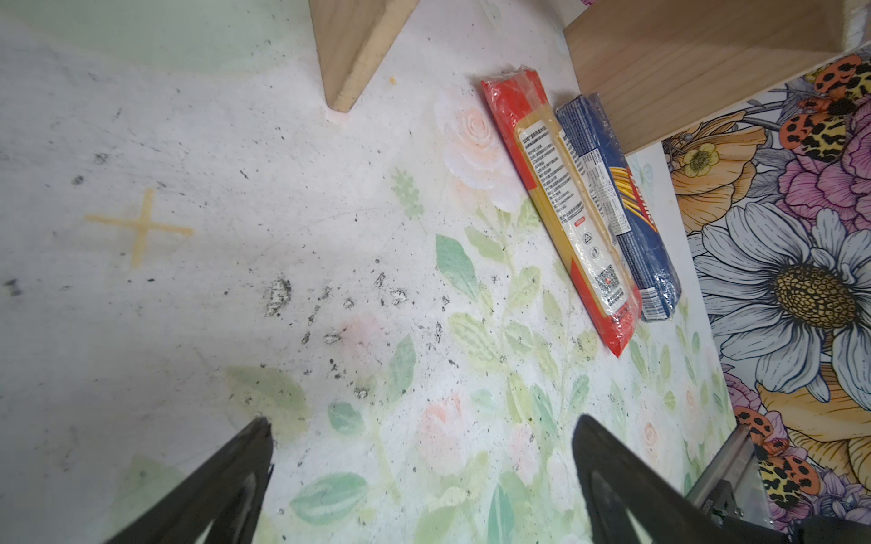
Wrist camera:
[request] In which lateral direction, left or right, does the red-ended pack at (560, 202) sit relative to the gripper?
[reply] Right
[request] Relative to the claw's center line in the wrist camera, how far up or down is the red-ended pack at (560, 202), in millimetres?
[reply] 6mm up
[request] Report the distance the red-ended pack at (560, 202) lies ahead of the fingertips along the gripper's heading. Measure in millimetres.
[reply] About 217mm
